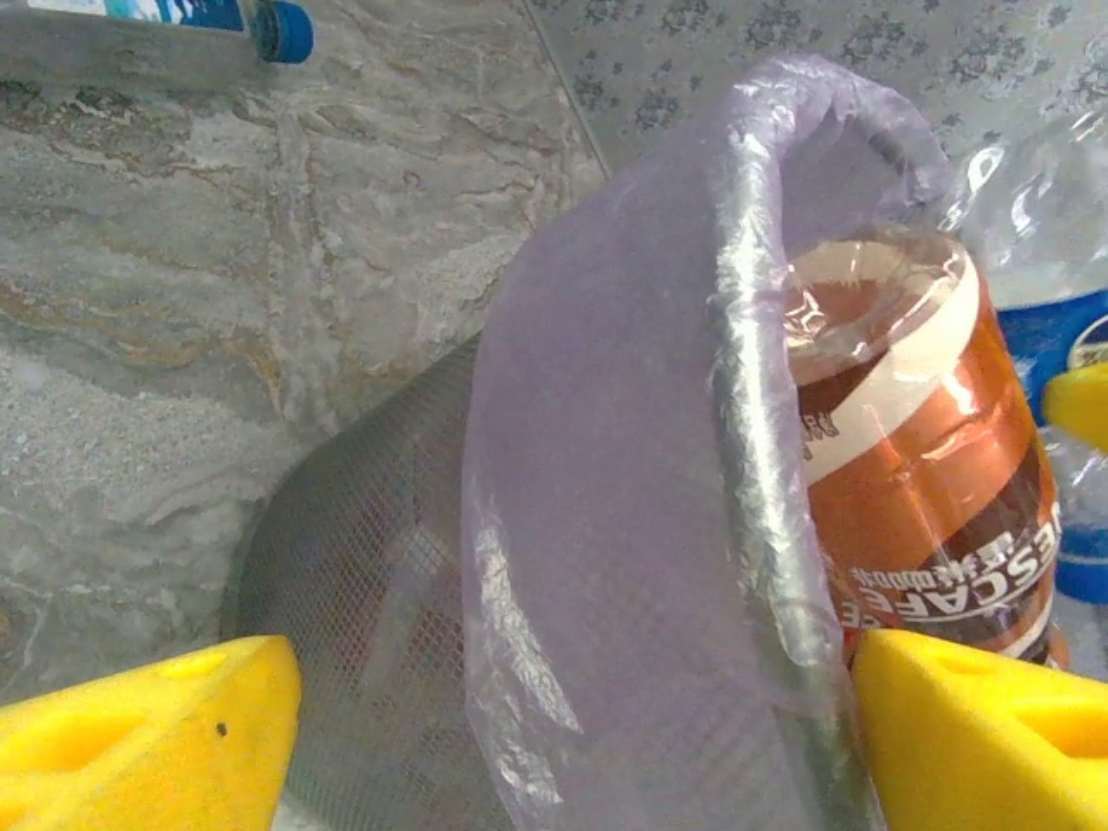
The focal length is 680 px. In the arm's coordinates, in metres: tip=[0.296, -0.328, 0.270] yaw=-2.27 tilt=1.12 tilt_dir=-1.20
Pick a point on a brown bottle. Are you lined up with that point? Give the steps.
Brown bottle: pixel (918, 470)
Where the gripper would land if it went straight down: (106, 720)
Error right in the image ≈ 0.065 m
Error up in the image ≈ 0.039 m
Image right, in the arm's axes = (cos(yaw), sin(yaw)) = (cos(-2.27), sin(-2.27)) = (-0.644, -0.765)
Image up, in the arm's axes = (-sin(yaw), cos(yaw)) = (0.765, -0.644)
Move = error right × image right + error up × image up = 0.065 × (-0.644, -0.765) + 0.039 × (0.765, -0.644) = (-0.012, -0.075) m
Target = tip + move = (0.296, -0.328) + (-0.012, -0.075) = (0.284, -0.403) m
Distance to move = √((-0.012)² + (-0.075)²) = 0.076 m
Lined up (within 0.02 m)? 0.076 ≥ 0.02, so no
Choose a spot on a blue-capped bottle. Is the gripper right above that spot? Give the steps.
Blue-capped bottle: pixel (158, 26)
Where the gripper would land if it went straight down: (106, 720)
Error right in the image ≈ -0.067 m, ignoring height (the point only appears right of the landing spot because of the viewpoint)
Error up in the image ≈ 0.279 m
Image right, in the arm's axes = (cos(yaw), sin(yaw)) = (cos(-2.27), sin(-2.27)) = (-0.644, -0.765)
Image up, in the arm's axes = (-sin(yaw), cos(yaw)) = (0.765, -0.644)
Move = error right × image right + error up × image up = -0.067 × (-0.644, -0.765) + 0.279 × (0.765, -0.644) = (0.257, -0.128) m
Target = tip + move = (0.296, -0.328) + (0.257, -0.128) = (0.553, -0.456) m
Distance to move = √(0.257² + (-0.128)²) = 0.287 m
Lined up (within 0.02 m)? 0.287 ≥ 0.02, so no
